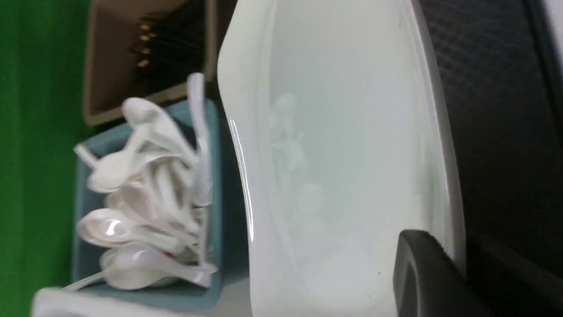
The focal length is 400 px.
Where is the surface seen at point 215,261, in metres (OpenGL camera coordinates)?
(-0.064, -0.093, -0.379)

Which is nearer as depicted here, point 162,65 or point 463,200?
point 463,200

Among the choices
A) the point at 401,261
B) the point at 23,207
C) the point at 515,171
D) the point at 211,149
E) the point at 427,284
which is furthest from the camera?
the point at 23,207

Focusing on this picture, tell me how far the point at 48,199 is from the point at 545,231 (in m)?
0.59

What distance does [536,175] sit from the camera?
29.8cm

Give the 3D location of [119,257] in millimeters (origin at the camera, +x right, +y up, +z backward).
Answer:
(-182, -105, -446)

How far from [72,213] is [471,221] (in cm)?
52.9

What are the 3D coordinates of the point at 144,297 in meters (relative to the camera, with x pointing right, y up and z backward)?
(-0.147, -0.143, -0.426)

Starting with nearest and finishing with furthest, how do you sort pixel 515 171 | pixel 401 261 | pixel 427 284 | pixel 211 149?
pixel 427 284 → pixel 401 261 → pixel 515 171 → pixel 211 149

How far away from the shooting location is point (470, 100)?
33.5 centimetres

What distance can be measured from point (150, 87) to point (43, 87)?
0.494 ft

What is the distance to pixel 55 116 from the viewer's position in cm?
59.2

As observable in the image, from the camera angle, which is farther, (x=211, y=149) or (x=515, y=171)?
(x=211, y=149)

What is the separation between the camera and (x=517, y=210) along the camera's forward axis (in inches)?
11.94

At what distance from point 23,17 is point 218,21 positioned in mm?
343

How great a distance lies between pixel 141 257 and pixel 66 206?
222 millimetres

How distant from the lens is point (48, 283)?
542mm

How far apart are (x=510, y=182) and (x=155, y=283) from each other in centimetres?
36.0

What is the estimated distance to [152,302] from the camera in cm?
41.6

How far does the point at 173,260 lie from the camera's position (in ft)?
1.41

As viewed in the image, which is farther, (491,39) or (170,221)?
(170,221)

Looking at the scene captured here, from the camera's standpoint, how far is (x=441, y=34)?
0.36m

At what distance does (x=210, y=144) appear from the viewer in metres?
0.42
